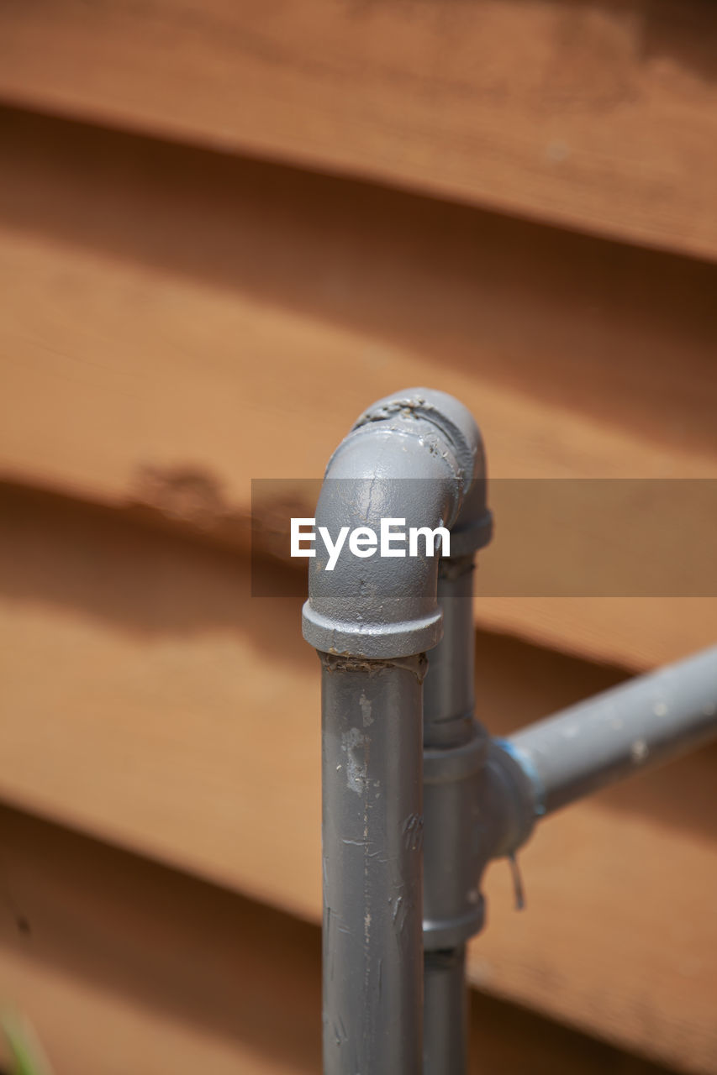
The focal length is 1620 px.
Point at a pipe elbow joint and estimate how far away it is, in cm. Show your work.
Location: (408, 491)
Endpoints: (352, 655), (438, 392)
Apparent size = √((438 - 352)² + (655 - 392)²) = 277 px
Actual size ≈ 6.5 cm
Distance = focal length · actual size / apparent size = 1620 · 6.5 / 277 = 38.0 cm
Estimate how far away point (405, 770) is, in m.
0.385
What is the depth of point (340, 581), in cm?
37.6
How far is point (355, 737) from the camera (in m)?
0.379
